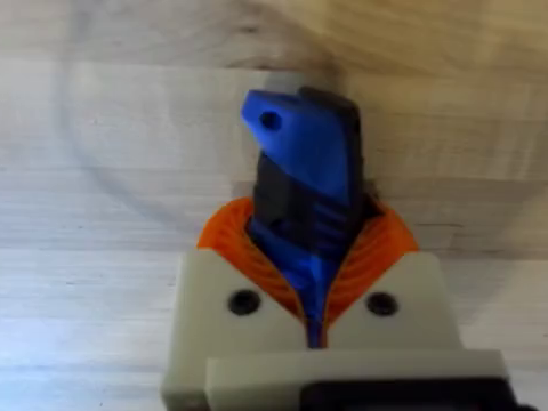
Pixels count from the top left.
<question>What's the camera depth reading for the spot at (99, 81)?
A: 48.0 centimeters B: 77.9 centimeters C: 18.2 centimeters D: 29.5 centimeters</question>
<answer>C</answer>
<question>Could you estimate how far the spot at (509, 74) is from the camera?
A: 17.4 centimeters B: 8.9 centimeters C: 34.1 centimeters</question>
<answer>A</answer>
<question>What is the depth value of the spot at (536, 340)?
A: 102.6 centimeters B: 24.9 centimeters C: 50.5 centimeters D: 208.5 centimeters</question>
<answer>B</answer>
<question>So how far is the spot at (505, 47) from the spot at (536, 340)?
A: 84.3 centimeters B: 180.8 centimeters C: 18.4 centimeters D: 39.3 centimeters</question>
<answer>C</answer>
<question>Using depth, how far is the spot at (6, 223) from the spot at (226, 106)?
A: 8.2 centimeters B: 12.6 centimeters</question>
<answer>B</answer>
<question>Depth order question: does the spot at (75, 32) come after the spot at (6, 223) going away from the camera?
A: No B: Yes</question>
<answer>A</answer>
